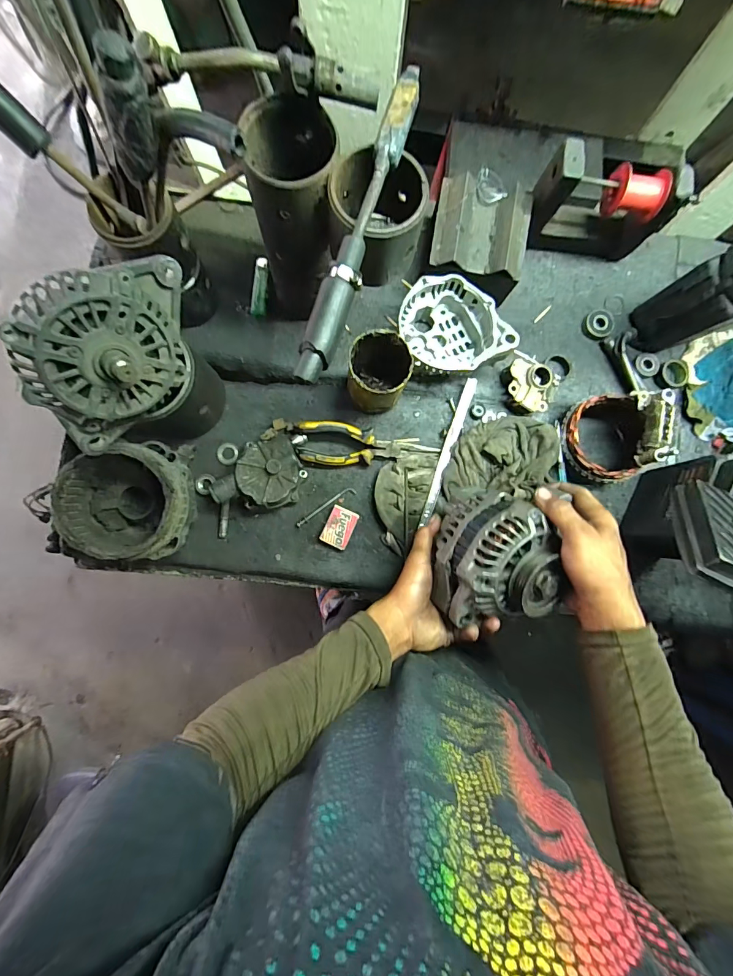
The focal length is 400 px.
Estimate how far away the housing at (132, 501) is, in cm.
47.7
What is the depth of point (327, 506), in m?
0.560
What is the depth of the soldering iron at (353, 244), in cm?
33.6
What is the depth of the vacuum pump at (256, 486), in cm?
53.0
